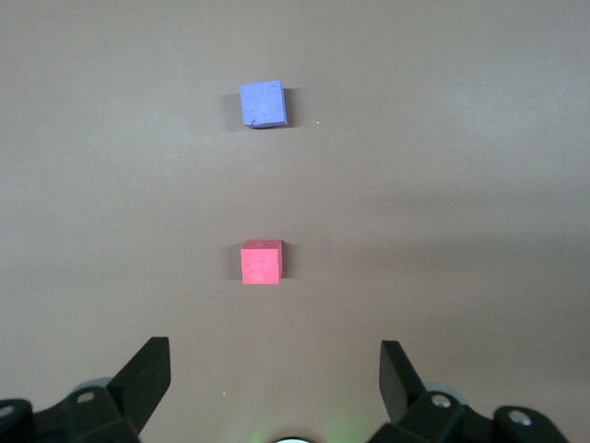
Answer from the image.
The fingertips will meet the purple-blue cube near 265,103 after a gripper-frame move of four centimetres to the left, twenty-one centimetres up and thirty-eight centimetres forward.
Measured along the approach axis, the fingertips are short of the red-pink cube near 263,263 by forty-one centimetres.
Seen from the wrist camera, the red-pink cube near 263,263 is offset from the fingertips by five centimetres to the left.
